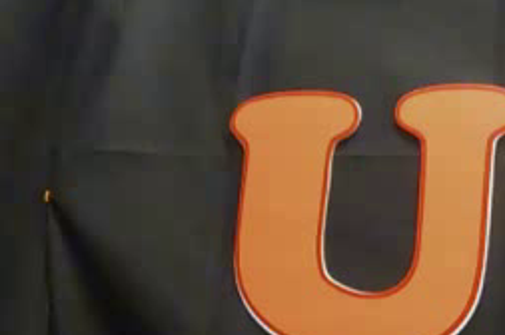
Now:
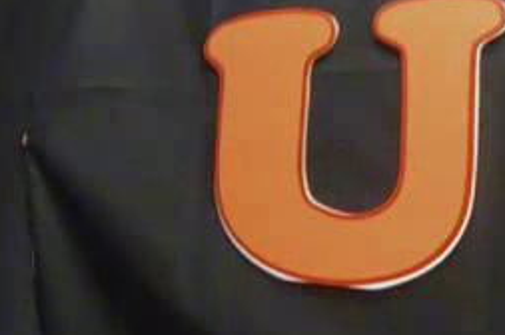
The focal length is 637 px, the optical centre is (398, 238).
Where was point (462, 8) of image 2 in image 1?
[481, 102]
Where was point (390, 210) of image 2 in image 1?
[403, 291]
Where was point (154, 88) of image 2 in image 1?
[178, 156]
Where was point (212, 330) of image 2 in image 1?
out of view
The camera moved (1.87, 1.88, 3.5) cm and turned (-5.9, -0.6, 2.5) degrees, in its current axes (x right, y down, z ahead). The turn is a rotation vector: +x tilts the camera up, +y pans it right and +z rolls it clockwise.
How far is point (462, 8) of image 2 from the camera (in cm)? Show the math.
Same point in image 1: (481, 102)
Lens distortion: too large to triangulate
Depth ≈ 51.0 cm
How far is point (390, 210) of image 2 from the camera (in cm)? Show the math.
Same point in image 1: (403, 291)
Lens distortion: too large to triangulate
Depth ≈ 55.0 cm
